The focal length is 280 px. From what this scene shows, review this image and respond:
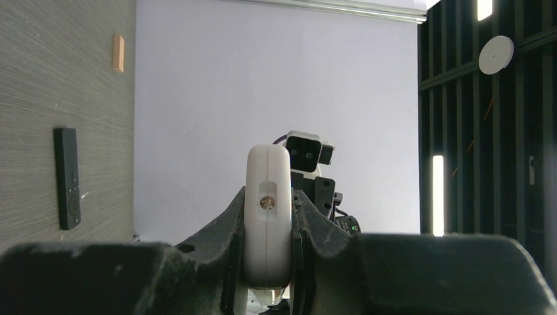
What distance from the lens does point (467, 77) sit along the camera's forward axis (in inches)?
87.82

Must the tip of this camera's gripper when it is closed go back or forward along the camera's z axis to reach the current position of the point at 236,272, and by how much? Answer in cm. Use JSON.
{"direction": "back", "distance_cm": 6.2}

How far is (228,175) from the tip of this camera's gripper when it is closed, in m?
0.722

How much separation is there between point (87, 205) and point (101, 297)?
0.574m

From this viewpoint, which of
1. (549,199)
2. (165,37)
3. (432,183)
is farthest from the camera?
(432,183)

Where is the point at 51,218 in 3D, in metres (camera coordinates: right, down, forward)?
(-0.317, 0.085, 0.392)

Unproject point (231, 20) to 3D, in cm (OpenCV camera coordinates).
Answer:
(-14.2, -42.1, 85.8)

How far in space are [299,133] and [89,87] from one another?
412mm

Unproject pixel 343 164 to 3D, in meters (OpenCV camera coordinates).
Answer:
(0.214, 0.020, 0.929)

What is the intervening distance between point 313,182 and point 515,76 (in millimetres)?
2292

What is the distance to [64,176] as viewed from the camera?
404mm

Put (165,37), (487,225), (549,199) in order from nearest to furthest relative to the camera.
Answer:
(165,37)
(549,199)
(487,225)

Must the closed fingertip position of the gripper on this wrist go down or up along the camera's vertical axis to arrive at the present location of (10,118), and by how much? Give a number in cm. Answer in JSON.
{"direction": "up", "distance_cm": 6.3}

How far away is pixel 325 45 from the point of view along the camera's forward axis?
3.003 ft

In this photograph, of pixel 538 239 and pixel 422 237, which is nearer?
pixel 422 237

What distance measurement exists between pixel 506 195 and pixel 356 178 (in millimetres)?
1621

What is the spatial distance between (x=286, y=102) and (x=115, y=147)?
49.1 cm

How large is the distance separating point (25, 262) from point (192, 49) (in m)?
0.898

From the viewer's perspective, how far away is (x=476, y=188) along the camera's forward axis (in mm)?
2046

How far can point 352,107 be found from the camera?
0.933 metres

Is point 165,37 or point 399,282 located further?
point 165,37

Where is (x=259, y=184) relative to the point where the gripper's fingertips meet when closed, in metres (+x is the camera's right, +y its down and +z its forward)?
(-0.004, -0.009, -0.045)

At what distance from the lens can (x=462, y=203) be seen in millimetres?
2200

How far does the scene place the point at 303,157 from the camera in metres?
0.334

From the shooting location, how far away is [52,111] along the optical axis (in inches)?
15.39

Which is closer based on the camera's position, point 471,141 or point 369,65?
point 369,65

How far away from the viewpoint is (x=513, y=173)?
75.15 inches
